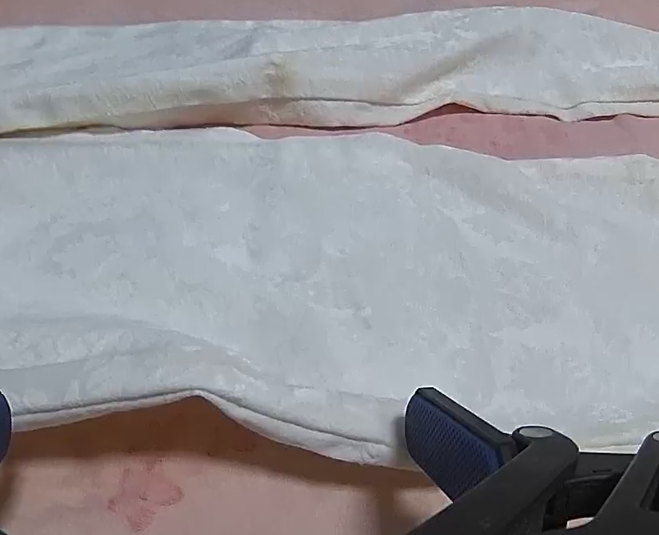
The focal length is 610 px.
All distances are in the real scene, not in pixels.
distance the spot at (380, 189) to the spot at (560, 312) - 9.5cm
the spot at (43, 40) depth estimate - 39.4cm
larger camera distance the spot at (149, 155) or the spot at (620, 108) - the spot at (620, 108)
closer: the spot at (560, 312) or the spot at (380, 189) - the spot at (560, 312)
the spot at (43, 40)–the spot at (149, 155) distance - 19.9cm
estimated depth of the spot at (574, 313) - 22.4cm
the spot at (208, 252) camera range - 23.8cm
